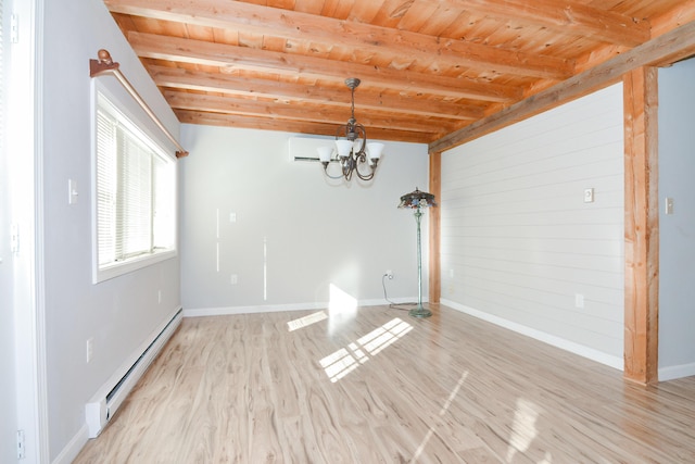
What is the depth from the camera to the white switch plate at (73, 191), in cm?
172.8
